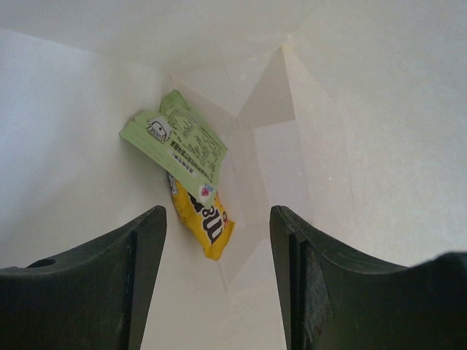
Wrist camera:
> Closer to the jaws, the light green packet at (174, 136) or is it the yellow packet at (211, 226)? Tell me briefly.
I'd say the light green packet.
